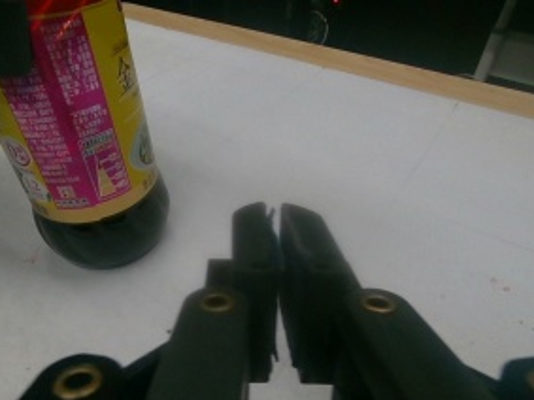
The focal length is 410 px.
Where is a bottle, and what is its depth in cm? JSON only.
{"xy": [82, 142], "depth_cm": 15.2}
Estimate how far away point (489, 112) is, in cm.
31.7
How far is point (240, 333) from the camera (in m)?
0.06
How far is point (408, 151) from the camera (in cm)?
27.7
